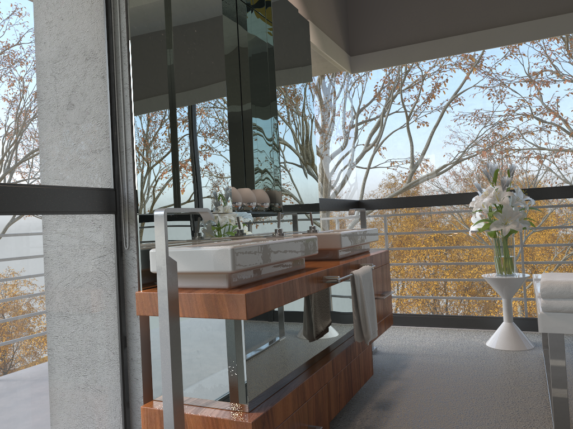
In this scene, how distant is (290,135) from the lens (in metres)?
3.02

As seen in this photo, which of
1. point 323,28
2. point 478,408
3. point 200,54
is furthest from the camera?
point 323,28

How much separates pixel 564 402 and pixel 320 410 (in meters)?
0.97

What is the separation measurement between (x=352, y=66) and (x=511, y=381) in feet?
9.17

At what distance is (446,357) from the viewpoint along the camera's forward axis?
10.5 feet

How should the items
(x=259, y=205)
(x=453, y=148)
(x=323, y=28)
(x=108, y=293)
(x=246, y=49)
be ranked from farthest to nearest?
(x=453, y=148) > (x=108, y=293) > (x=323, y=28) > (x=246, y=49) > (x=259, y=205)

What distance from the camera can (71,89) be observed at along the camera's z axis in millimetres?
5807

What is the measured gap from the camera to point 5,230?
19.0m

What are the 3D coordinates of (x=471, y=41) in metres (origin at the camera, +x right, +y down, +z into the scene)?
(1.45, -1.32, 3.89)

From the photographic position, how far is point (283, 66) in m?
2.99

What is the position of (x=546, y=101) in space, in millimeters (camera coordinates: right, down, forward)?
(2837, -1183, 5416)

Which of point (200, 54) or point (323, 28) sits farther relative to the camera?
point (323, 28)

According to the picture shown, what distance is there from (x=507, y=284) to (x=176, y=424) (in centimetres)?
255

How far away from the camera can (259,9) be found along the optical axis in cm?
292

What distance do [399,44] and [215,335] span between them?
327 centimetres

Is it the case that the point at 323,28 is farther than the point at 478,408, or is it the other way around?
the point at 323,28

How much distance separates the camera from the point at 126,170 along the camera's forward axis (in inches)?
71.9

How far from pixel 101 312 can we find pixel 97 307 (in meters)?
0.07

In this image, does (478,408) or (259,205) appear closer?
(478,408)

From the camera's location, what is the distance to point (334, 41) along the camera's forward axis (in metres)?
3.97

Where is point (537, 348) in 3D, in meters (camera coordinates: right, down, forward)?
(1.66, 0.92, 3.28)

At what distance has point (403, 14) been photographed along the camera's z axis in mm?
4128

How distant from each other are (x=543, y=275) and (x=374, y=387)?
107 centimetres
